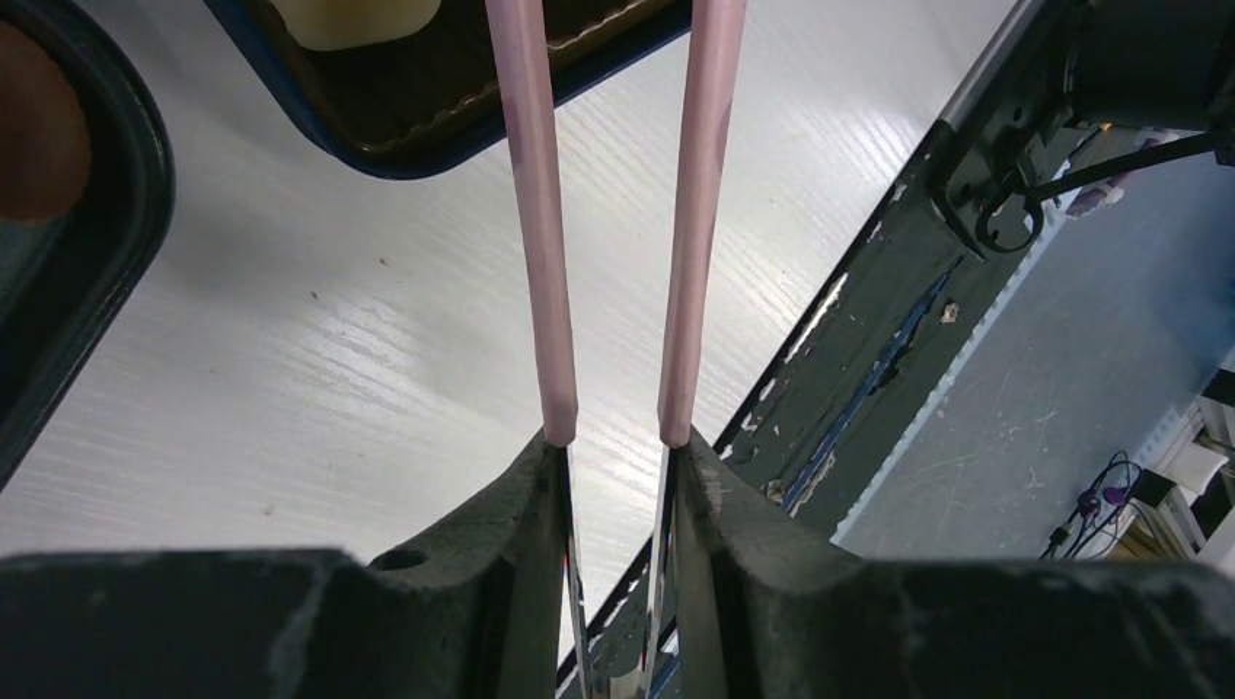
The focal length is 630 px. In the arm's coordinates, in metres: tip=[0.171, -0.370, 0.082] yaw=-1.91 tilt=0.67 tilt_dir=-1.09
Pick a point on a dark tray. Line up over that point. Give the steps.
Dark tray: at (75, 261)
Spot straight below the gripper: (515, 330)
Error right in the picture ~ -0.102 m
Error up in the picture ~ 0.040 m
Picture right, in the arm's axes = (cos(yaw), sin(yaw)) = (cos(-1.91), sin(-1.91)) = (-0.333, -0.943)
Picture up, in the arm's axes = (-sin(yaw), cos(yaw)) = (0.943, -0.333)
Move = error right * picture right + error up * picture up = -0.102 * (-0.333, -0.943) + 0.040 * (0.943, -0.333) = (0.072, 0.083) m
Goal = tip + move = (0.171, -0.370) + (0.072, 0.083) = (0.243, -0.287) m
Distance to move = sqrt(0.072**2 + 0.083**2) = 0.110 m
Lined up already (within 0.02 m)? 0.110 >= 0.02, so no
